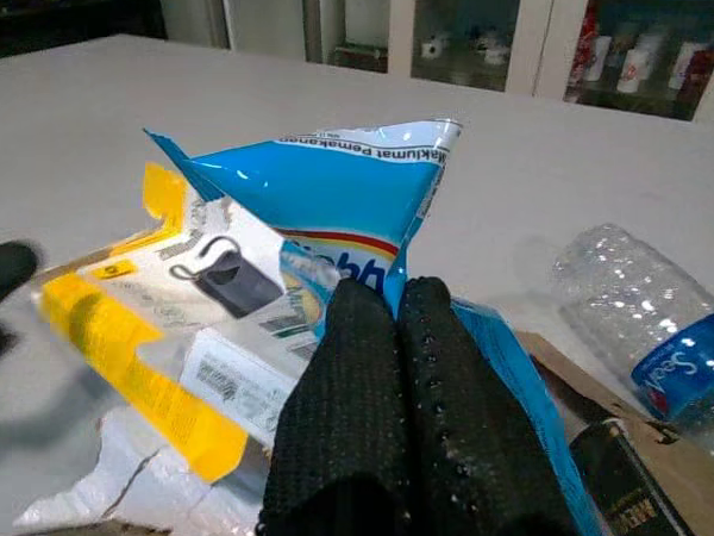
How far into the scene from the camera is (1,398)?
0.220 m

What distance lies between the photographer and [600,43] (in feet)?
3.320

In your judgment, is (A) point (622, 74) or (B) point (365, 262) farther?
(A) point (622, 74)

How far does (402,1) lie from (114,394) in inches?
44.61

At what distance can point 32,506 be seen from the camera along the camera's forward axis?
0.567 feet

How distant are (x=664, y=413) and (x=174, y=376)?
19.1cm

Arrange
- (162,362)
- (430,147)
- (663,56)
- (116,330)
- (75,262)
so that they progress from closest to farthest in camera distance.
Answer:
(430,147) < (162,362) < (116,330) < (75,262) < (663,56)

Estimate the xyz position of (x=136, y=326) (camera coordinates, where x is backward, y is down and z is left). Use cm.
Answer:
(-20.5, 2.5, 9.5)

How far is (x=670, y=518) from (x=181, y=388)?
0.527ft

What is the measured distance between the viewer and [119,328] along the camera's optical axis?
207 mm

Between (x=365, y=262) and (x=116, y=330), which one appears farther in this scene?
(x=116, y=330)

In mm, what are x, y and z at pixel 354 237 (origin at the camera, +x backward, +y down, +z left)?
(-99, -6, 1)

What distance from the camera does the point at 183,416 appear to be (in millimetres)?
169

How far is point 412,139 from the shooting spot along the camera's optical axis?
3.91 inches

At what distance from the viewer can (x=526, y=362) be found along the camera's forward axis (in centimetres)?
12.9

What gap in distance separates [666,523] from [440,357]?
0.122 m

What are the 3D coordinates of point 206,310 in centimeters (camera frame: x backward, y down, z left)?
(-23.6, 2.1, 7.5)

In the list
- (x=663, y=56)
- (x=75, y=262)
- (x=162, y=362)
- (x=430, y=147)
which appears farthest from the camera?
(x=663, y=56)

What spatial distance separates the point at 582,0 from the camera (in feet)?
3.052

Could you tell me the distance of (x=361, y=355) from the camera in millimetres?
68

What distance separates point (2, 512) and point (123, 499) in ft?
0.163

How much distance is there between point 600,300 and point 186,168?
7.80 inches

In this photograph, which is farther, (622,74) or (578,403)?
(622,74)
